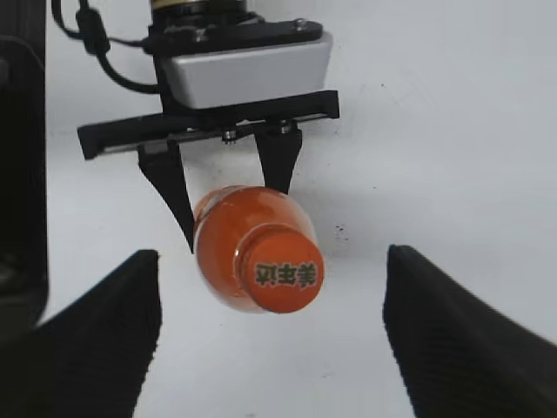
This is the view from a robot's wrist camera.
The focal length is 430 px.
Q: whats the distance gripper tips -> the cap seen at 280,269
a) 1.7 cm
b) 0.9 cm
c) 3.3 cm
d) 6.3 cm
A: c
